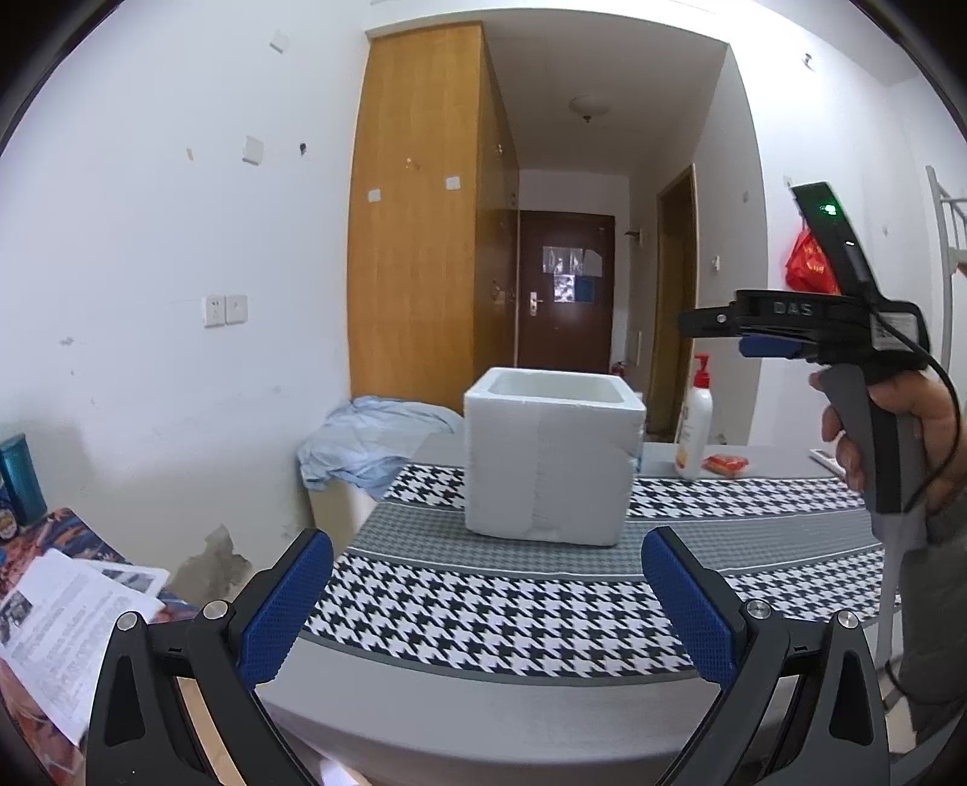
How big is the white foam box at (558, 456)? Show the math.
Physical size ≈ 17.1 cm
Endpoints: (467, 449), (634, 462)
Size in the image = √((634 − 467)² + (462 − 449)²) = 168 px
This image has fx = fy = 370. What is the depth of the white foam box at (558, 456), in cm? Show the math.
Distance = focal length × physical size ÷ size in the image = 370 × 17.1 ÷ 168 = 37.7 cm
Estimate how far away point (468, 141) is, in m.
1.271
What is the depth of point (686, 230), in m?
2.359
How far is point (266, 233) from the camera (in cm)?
95.2
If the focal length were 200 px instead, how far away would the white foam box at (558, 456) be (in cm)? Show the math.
Distance = focal length × physical size ÷ size in the image = 200 × 17.1 ÷ 168 = 20.4 cm
